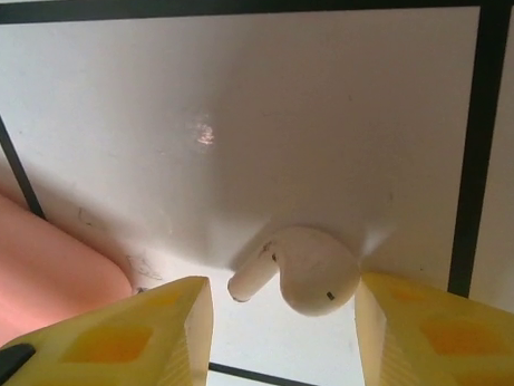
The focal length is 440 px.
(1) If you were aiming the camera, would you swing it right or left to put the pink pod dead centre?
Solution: left
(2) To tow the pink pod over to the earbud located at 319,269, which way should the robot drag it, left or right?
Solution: right
